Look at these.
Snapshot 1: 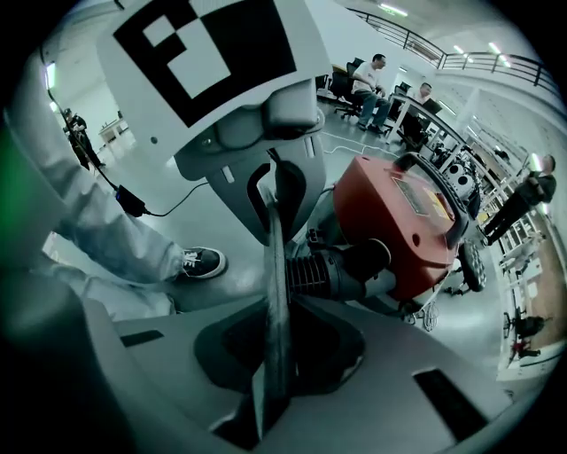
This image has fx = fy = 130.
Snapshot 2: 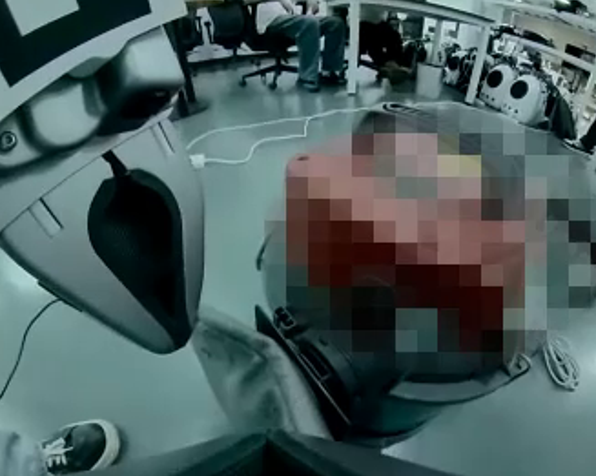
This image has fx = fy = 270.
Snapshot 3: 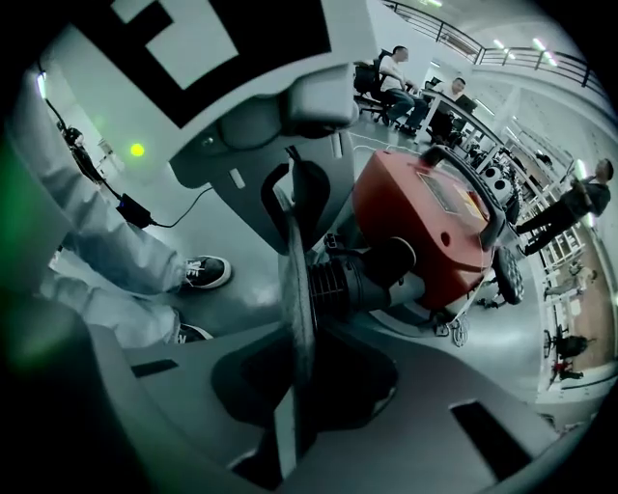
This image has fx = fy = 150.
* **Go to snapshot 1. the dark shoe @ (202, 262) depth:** 0.404 m
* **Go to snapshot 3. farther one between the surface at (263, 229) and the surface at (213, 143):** the surface at (263, 229)
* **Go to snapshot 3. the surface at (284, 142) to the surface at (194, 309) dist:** 0.562 m
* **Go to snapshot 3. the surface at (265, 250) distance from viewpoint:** 0.504 m
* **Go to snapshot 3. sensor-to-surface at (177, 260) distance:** 0.362 m
